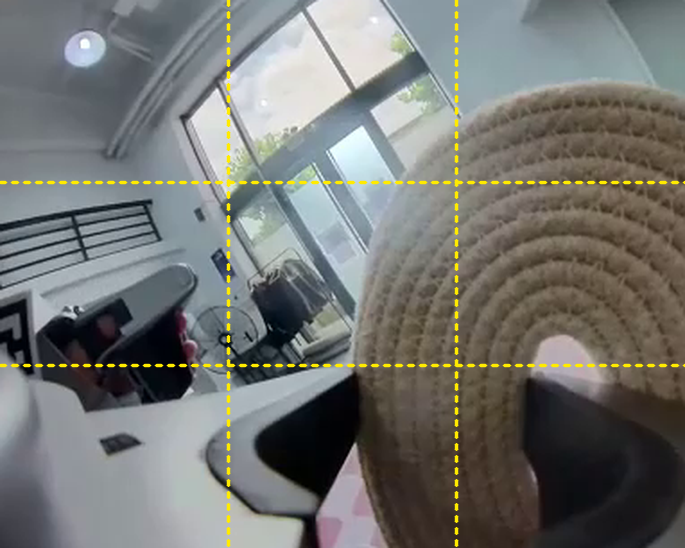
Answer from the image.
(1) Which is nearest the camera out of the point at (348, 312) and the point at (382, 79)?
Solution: the point at (382, 79)
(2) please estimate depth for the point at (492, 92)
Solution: ~212 centimetres
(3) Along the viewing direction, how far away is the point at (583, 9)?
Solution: ~130 centimetres
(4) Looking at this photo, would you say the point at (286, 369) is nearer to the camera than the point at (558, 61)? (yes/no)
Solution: no
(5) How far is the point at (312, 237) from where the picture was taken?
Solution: ~375 centimetres
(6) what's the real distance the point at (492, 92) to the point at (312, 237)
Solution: ~285 centimetres
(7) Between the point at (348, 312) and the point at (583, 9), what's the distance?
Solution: ~491 centimetres
